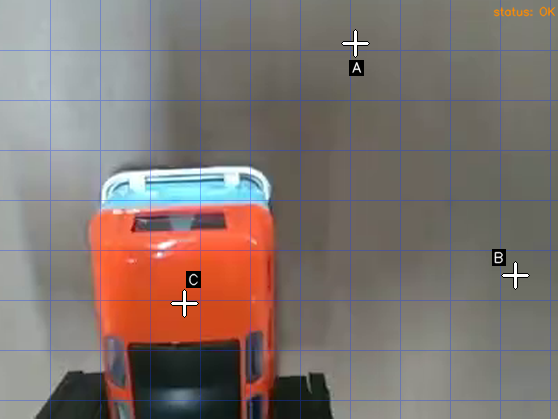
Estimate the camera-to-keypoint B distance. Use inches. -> 7.6 inches.
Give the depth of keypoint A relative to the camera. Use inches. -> 6.4 inches.
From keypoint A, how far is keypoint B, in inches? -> 3.9 inches.
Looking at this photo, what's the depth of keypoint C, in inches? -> 4.8 inches.
